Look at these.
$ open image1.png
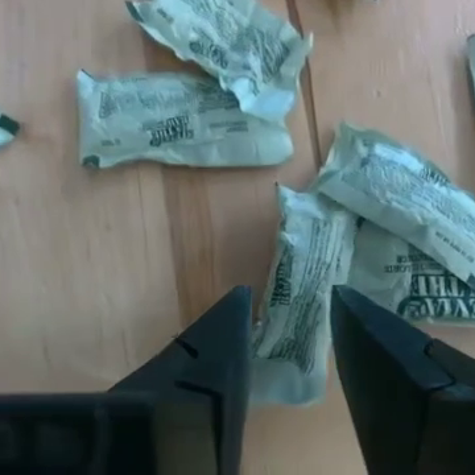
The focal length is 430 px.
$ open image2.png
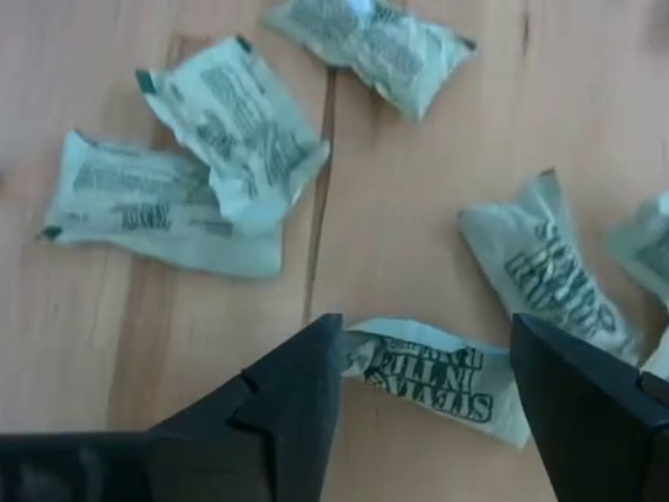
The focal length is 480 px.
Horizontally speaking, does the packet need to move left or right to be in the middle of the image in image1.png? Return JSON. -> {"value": "right"}
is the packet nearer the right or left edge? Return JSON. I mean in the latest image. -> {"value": "left"}
